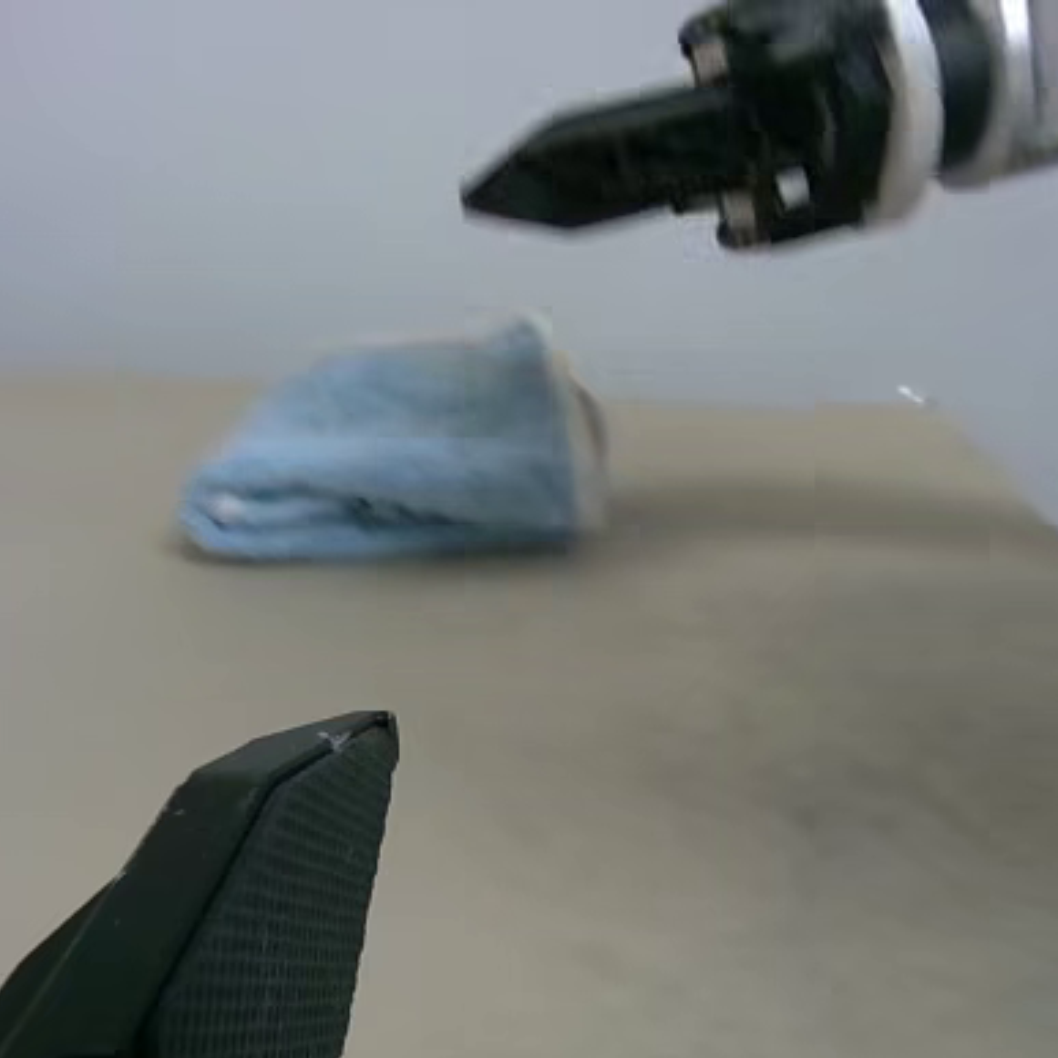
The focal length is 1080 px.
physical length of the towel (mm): 139
